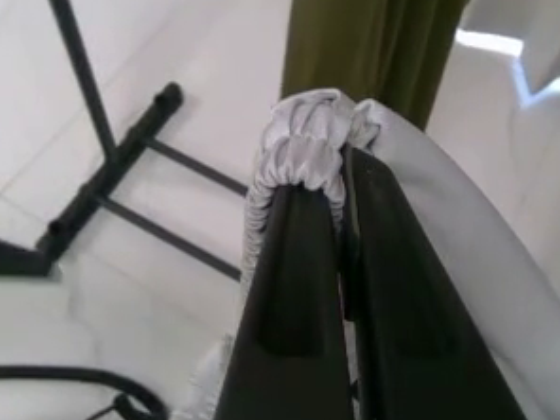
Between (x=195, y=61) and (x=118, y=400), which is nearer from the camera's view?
(x=118, y=400)

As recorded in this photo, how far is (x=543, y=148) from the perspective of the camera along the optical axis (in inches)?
47.08

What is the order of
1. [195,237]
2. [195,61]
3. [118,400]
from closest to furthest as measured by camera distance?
[118,400] → [195,237] → [195,61]

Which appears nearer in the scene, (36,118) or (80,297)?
(80,297)

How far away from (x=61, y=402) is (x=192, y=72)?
0.652 m

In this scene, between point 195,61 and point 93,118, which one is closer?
point 93,118

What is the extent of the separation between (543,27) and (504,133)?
217mm

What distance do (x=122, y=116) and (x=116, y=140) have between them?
5.9 cm

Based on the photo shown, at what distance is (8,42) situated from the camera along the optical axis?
48.26 inches

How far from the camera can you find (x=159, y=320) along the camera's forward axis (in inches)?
39.29

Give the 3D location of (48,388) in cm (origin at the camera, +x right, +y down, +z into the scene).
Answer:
(-35.1, 27.0, 93.9)

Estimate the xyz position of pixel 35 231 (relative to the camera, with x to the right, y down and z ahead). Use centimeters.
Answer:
(-41.9, 3.6, 105.0)

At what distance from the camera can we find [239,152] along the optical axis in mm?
1146

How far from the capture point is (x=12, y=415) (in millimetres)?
917

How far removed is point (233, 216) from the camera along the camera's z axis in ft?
3.561

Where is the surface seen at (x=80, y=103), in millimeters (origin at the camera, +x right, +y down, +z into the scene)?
(-385, -207, 1174)

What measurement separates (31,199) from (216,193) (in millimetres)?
324

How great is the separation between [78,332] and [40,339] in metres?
0.058

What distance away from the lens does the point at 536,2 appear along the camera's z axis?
3.827 ft

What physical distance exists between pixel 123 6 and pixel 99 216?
0.494 metres

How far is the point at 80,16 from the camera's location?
4.154ft

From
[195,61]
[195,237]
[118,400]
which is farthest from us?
[195,61]

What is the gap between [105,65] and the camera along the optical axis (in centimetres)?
121.7
